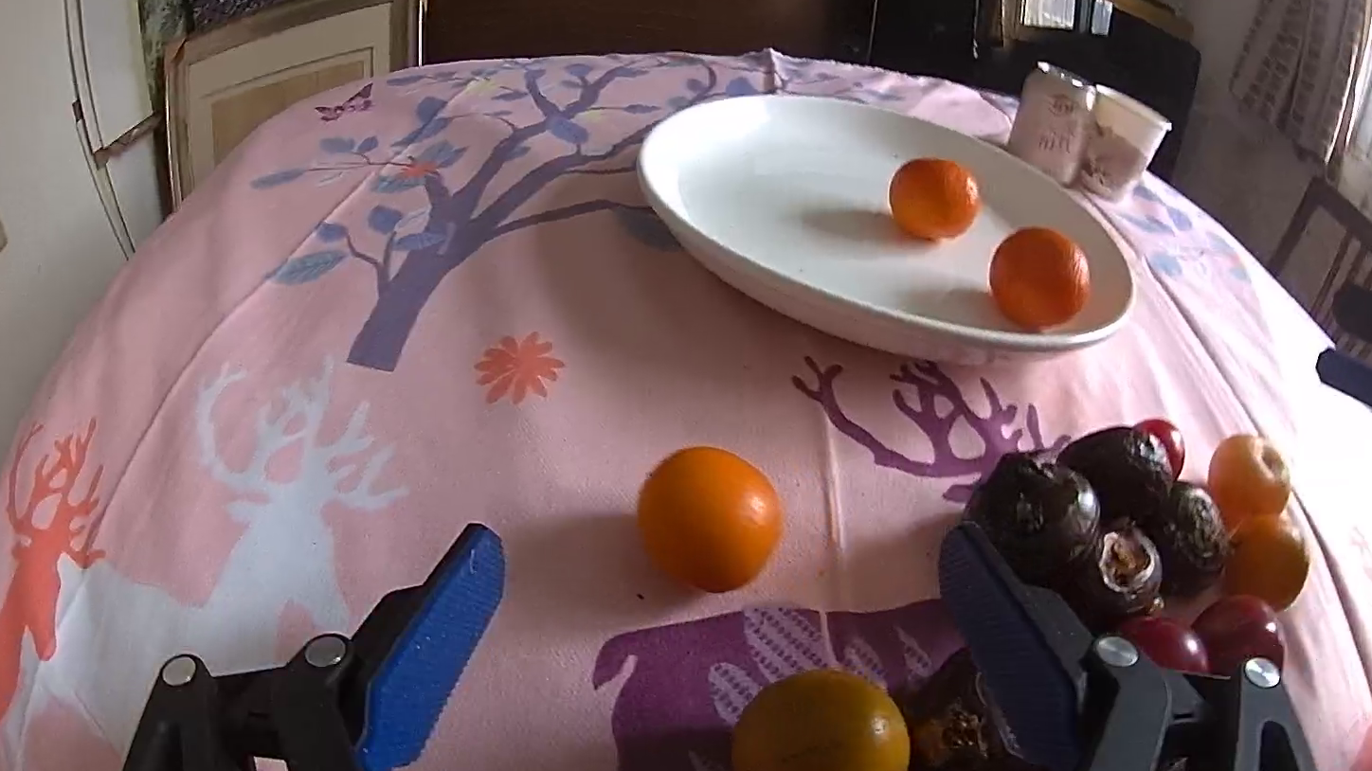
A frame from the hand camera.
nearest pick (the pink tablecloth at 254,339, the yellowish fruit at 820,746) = yellowish fruit
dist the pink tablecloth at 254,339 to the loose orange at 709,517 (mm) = 209
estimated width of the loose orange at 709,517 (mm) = 36
